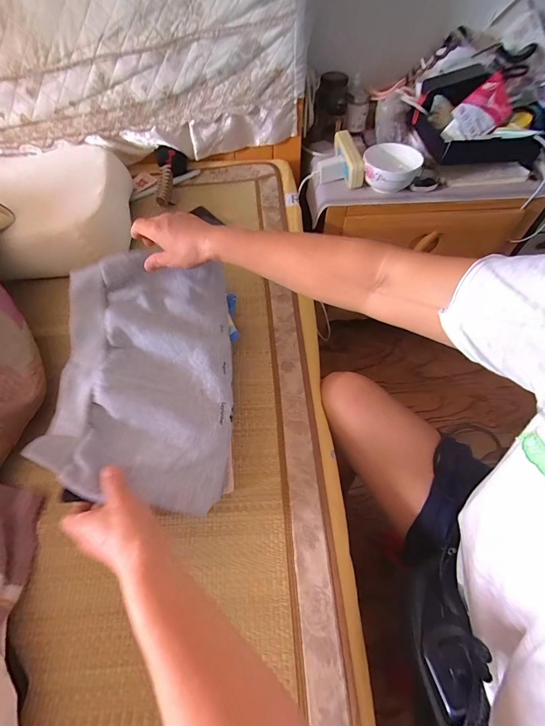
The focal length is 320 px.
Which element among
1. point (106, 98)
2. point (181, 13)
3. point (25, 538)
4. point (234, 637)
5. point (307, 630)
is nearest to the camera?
point (234, 637)

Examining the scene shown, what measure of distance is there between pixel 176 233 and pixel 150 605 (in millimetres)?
396

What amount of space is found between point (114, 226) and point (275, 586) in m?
0.652

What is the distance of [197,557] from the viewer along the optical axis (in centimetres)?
39.7

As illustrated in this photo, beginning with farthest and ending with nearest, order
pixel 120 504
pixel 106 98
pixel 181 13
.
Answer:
pixel 106 98 > pixel 181 13 > pixel 120 504

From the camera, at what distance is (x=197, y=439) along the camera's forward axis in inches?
16.01

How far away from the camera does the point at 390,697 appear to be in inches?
25.99

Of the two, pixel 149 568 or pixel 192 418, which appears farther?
pixel 192 418

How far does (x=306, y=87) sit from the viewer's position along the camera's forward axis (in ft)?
2.379

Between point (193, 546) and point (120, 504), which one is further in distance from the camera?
point (193, 546)

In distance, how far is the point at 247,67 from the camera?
65.4cm

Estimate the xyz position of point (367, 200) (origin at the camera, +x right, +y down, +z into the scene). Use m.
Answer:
(0.212, -0.361, 0.711)

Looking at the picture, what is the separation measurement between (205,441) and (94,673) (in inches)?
10.42

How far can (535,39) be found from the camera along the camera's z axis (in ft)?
2.564

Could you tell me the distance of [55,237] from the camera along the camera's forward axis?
58.4 cm

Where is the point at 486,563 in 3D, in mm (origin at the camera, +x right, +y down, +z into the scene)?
(207, 194, 308)

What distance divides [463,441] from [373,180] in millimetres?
735

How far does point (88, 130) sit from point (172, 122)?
7.76 inches

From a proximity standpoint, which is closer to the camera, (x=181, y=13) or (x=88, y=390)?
(x=88, y=390)

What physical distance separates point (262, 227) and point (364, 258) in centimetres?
40.9

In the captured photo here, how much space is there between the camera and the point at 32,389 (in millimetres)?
459

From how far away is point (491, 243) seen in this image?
802 mm

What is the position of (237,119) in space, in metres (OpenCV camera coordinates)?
(-0.079, -0.551, 0.721)
